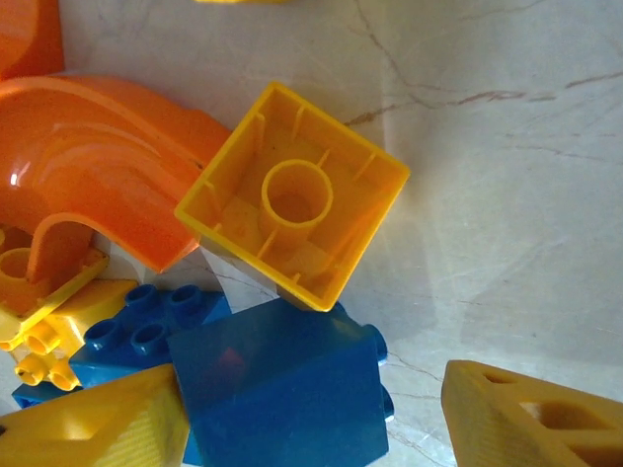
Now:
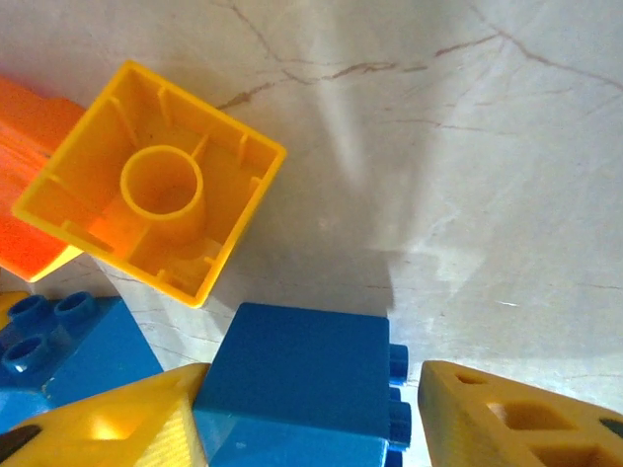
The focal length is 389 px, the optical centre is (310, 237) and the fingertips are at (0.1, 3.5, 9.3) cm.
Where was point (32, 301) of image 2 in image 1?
[145, 290]
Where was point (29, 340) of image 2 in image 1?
[151, 325]
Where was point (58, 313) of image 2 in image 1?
[173, 303]
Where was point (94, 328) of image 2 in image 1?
[204, 319]
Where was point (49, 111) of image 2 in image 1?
[190, 121]
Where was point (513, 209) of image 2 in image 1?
out of view
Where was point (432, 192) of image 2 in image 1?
[542, 216]
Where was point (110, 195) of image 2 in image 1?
[229, 199]
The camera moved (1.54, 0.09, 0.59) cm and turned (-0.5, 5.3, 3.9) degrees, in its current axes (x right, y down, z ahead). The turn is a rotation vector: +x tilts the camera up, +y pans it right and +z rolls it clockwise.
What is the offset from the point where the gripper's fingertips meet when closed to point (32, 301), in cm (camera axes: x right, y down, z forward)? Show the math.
Same point in image 1: (145, 290)
Lens distortion: small
Without the rotation = (145, 290) rotated by (0.5, -5.3, -3.9) degrees = (105, 302)
Parallax in x = 105 - 32 = 73 px
Pixels from centre = 105 - 310 = -205 px
Depth = (focal length * move right - pixels from centre * move ahead) / parallax = (389 * 1.54 - (-205) * 0.59) / 73 = (599.06 - (-120.95)) / 73 = 720.01 / 73 = 9.9 cm
Right of the camera = (x - centre x) * depth / focal length = (32 - 310) * 9.9 / 389 = -7.1 cm
Down from the camera = (y - centre y) * depth / focal length = (301 - 237) * 9.9 / 389 = 1.6 cm
From the fingertips = (right, down, depth) - fingertips = (-7.1, 1.6, 9.9) - (0.1, 3.5, 9.3) = (-7.2, -1.9, 0.6) cm
If I closed now, would that point be between the fingertips? no
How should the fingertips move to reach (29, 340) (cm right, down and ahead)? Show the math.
Same point in image 1: (151, 325)
Lens distortion: small
Without the rotation = (151, 325) rotated by (0.5, -5.3, -3.9) degrees = (114, 337)
Parallax in x = 114 - 29 = 85 px
Pixels from centre = 114 - 310 = -196 px
Depth = (focal length * move right - pixels from centre * move ahead) / parallax = (389 * 1.54 - (-196) * 0.59) / 85 = (599.06 - (-115.64)) / 85 = 714.7 / 85 = 8.4 cm
Right of the camera = (x - centre x) * depth / focal length = (29 - 310) * 8.4 / 389 = -6.1 cm
Down from the camera = (y - centre y) * depth / focal length = (340 - 237) * 8.4 / 389 = 2.2 cm
From the fingertips = (right, down, depth) - fingertips = (-6.1, 2.2, 8.4) - (0.1, 3.5, 9.3) = (-6.2, -1.3, -0.9) cm
If I closed now, would that point be between the fingertips? no
